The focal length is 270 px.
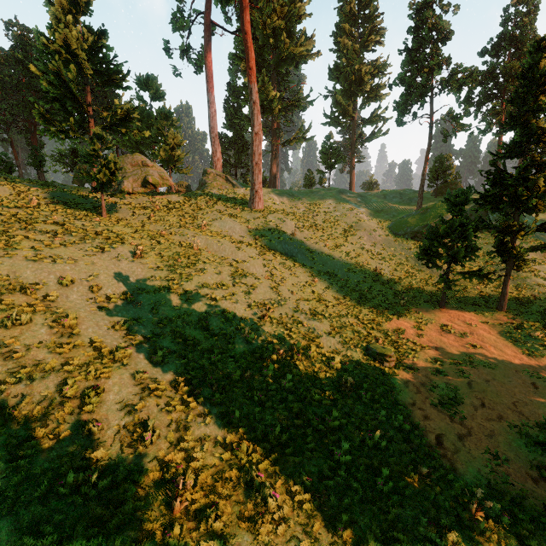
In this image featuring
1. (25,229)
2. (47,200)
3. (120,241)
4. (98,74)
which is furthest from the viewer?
(98,74)

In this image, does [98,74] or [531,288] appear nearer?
[531,288]

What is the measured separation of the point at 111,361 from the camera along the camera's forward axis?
925 centimetres

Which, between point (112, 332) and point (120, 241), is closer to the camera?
point (112, 332)

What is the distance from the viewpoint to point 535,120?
15273 millimetres

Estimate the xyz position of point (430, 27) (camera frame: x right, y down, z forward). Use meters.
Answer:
(17.01, -26.50, 29.50)

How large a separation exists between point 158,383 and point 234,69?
68451 mm

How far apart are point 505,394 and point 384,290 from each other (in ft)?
36.3

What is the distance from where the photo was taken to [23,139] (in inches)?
2817

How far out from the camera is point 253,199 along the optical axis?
29.6 m

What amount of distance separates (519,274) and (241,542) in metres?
28.2

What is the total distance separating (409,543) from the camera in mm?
6734

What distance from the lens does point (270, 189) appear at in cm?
3869

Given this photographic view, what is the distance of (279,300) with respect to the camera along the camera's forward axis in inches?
669

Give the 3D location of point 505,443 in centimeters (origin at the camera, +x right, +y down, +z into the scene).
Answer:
(878, 642, 1030)

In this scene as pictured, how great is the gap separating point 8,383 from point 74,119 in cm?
2722

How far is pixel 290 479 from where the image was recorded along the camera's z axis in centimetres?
776

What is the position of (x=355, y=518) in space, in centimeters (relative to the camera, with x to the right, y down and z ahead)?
(213, 636, 707)

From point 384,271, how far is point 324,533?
2221cm

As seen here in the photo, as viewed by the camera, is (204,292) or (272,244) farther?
(272,244)

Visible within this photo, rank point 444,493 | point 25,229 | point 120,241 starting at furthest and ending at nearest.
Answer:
point 120,241, point 25,229, point 444,493

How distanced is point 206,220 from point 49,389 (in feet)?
61.1

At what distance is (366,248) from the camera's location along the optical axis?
2861 cm
